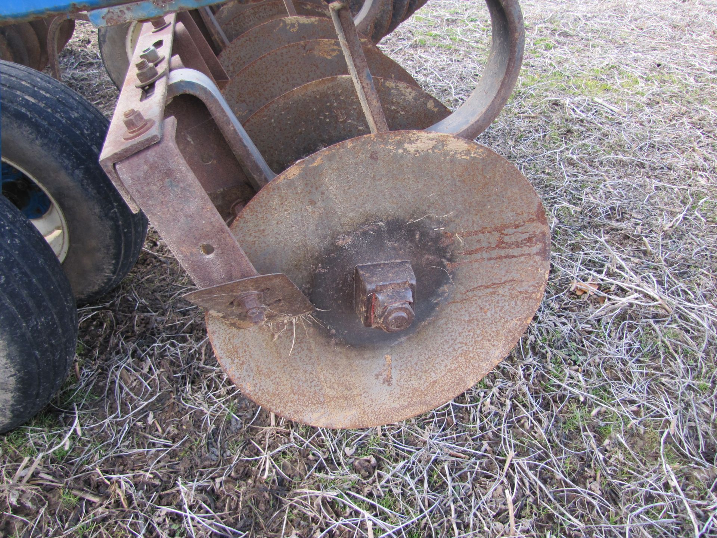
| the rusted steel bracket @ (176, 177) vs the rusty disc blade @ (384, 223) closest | the rusted steel bracket |
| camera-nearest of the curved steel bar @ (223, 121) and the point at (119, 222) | the curved steel bar @ (223, 121) |
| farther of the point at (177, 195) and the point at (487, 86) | the point at (487, 86) |
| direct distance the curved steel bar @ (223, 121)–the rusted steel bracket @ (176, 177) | 21.7cm |
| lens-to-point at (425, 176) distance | 91.0cm |
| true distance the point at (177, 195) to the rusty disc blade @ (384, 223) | 32.8cm |
